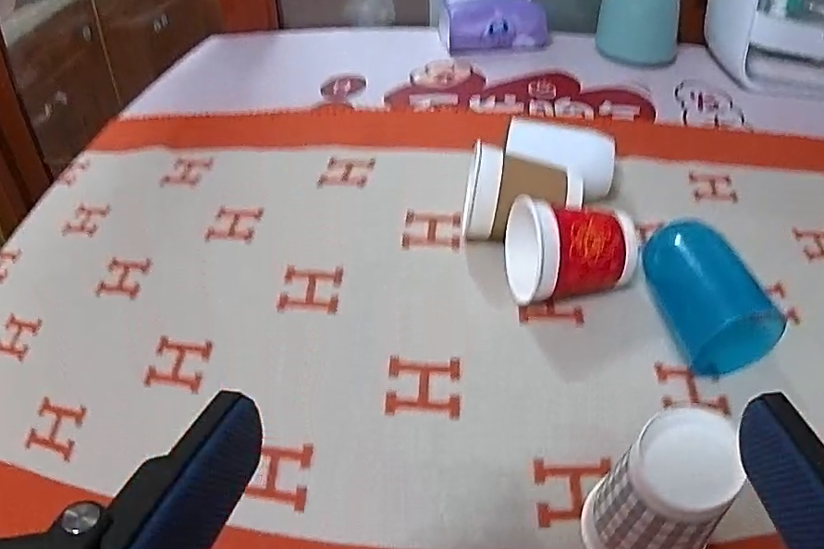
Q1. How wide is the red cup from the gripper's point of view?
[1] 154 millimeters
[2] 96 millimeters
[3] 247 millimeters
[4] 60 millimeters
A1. [4] 60 millimeters

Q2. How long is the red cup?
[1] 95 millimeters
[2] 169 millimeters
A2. [1] 95 millimeters

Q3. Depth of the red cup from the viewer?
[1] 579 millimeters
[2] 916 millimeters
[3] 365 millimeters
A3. [3] 365 millimeters

